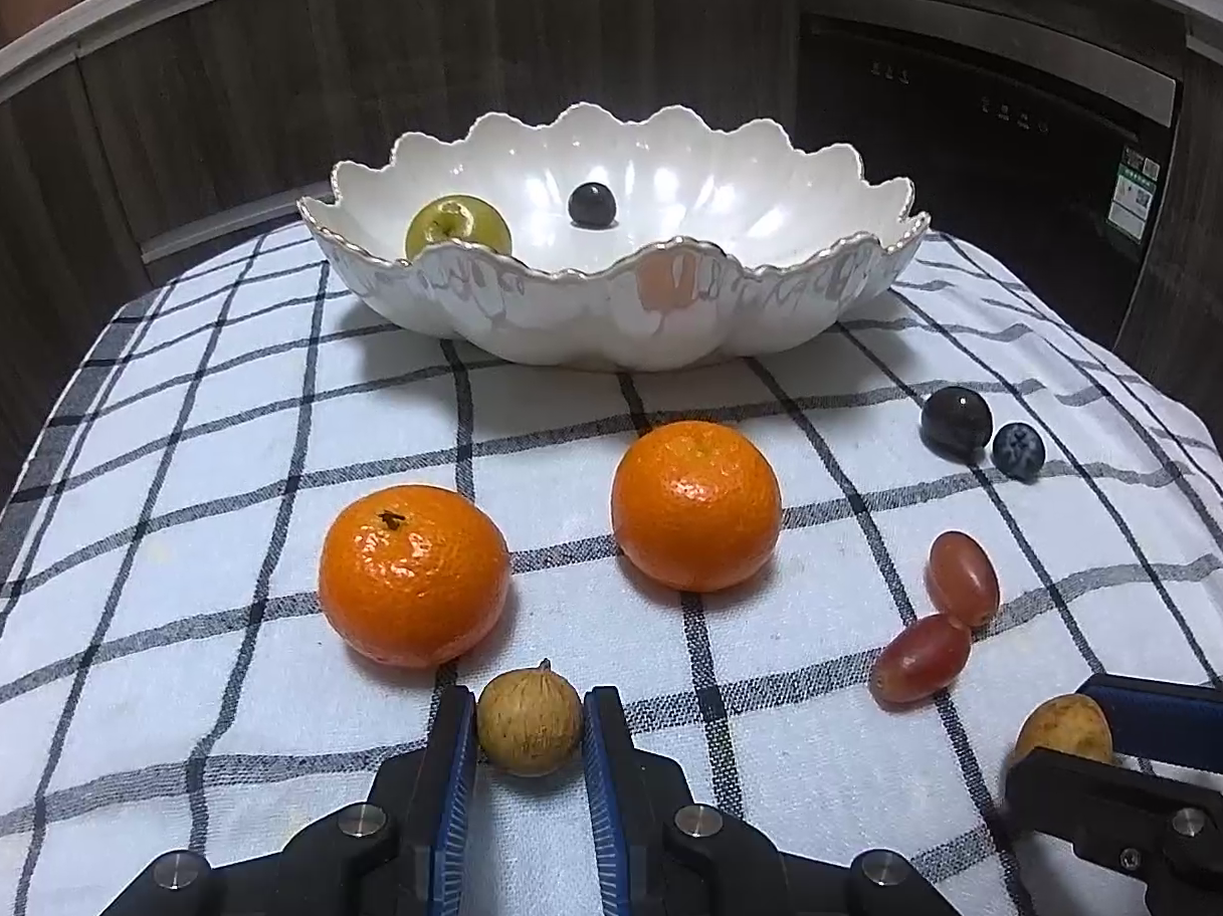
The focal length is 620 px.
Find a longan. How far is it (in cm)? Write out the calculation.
Pixel: (529, 722)
Edge pixels: (512, 669), (547, 774)
Apparent size = √((547 − 512)² + (774 − 669)²) = 111 px
Real size ≈ 2.2 cm
Depth = focal length × real size / apparent size = 620 × 2.2 / 111 = 12.3 cm
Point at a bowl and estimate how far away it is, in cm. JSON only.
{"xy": [788, 298], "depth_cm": 17.1}
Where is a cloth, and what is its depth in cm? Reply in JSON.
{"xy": [185, 469], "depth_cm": 21.4}
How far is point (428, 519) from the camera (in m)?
0.140
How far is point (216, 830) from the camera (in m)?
0.121
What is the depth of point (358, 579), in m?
0.133
